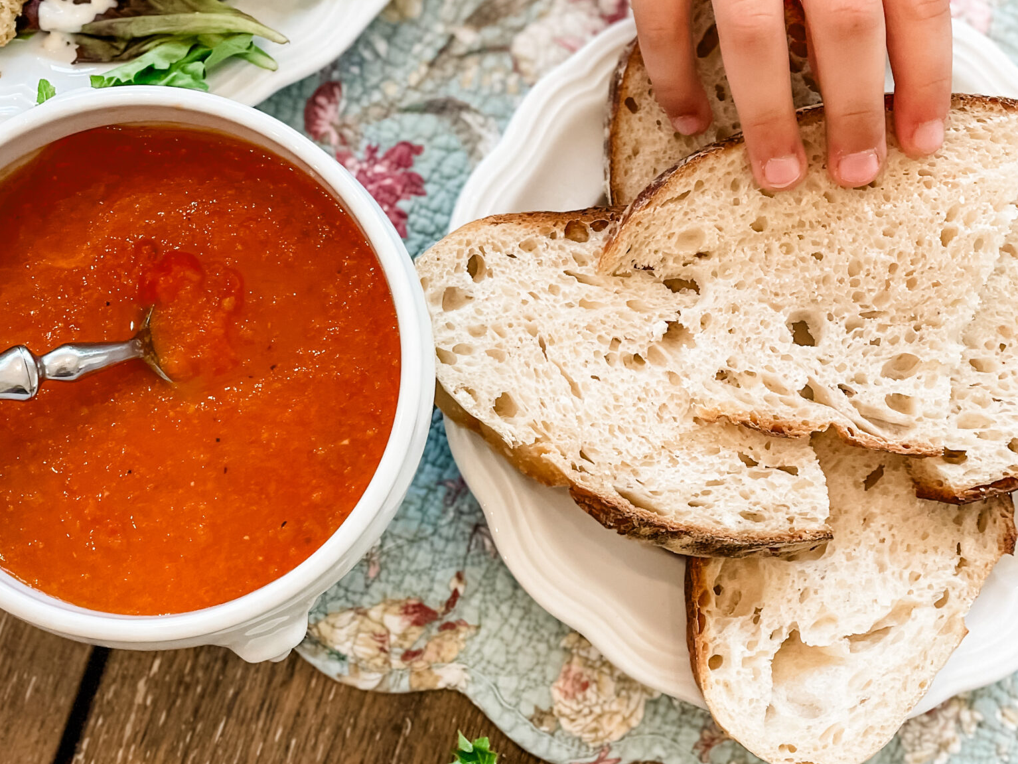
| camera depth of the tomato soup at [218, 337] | 18.0 inches. |
